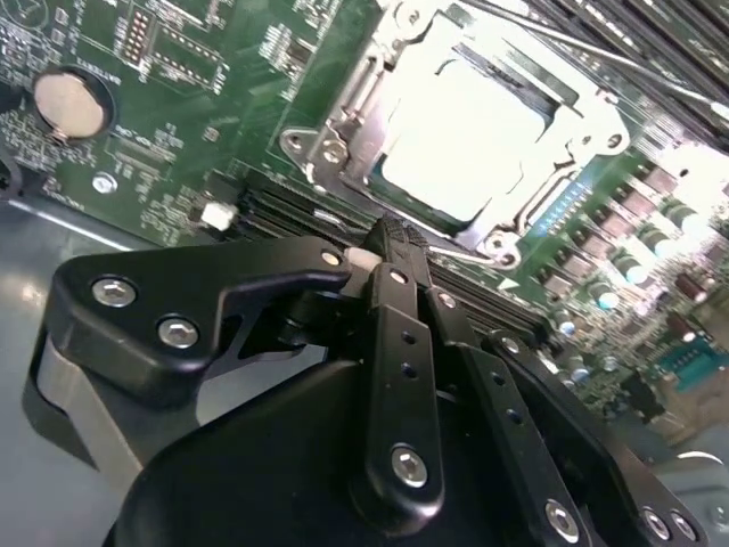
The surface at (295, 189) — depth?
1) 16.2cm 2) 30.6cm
1)
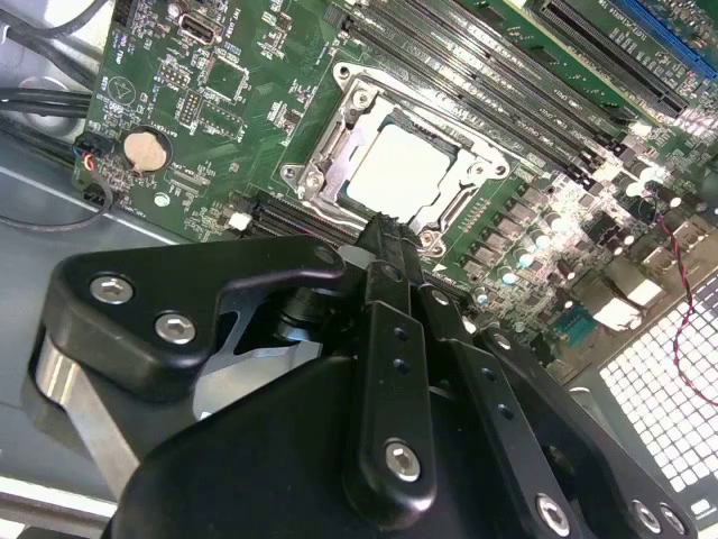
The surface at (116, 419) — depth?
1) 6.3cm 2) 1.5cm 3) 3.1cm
1)
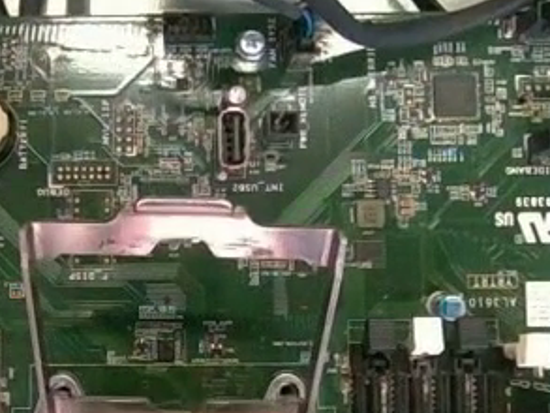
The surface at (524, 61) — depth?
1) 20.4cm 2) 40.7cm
1)
